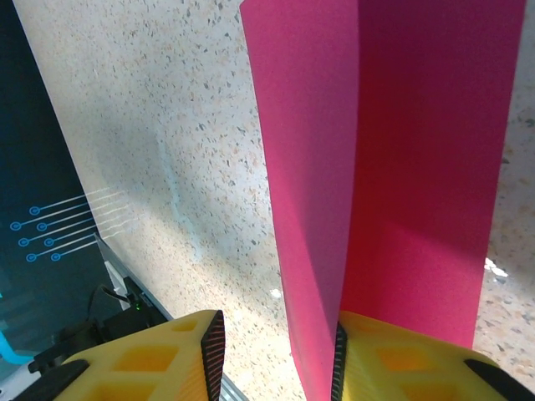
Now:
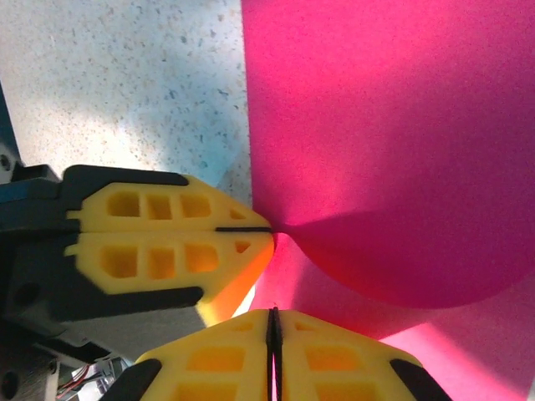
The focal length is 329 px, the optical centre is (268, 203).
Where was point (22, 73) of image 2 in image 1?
[71, 96]
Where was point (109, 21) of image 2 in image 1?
[143, 64]
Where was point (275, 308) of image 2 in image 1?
on the gripper
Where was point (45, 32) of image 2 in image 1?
[89, 65]
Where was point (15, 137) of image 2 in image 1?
[68, 148]
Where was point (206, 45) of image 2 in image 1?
[225, 93]
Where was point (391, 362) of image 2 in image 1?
on the gripper
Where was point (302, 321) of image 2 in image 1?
on the gripper
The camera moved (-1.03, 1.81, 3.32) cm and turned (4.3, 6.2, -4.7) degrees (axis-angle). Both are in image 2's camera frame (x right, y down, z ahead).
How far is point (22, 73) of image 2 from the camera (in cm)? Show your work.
Match in image 1: (71, 96)
Lens distortion: small
Without the rotation = (71, 96) rotated by (-4.3, -6.2, 4.7) degrees = (34, 98)
Parallax in y = 98 - 73 = 25 px
Pixels from centre = 98 - 203 = -105 px
Depth = (focal length * move down - pixels from centre * move ahead) / parallax = (329 * 1.81 - (-105) * 3.32) / 25 = (595.49 - (-348.6)) / 25 = 944.09 / 25 = 37.8 cm
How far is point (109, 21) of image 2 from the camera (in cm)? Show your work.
Match in image 1: (143, 64)
Lens distortion: small
Without the rotation = (143, 64) rotated by (-4.3, -6.2, 4.7) degrees = (116, 75)
Parallax in y = 75 - 21 = 54 px
Pixels from centre = 75 - 203 = -128 px
Depth = (focal length * move down - pixels from centre * move ahead) / parallax = (329 * 1.81 - (-128) * 3.32) / 54 = (595.49 - (-424.96)) / 54 = 1020.45 / 54 = 18.9 cm
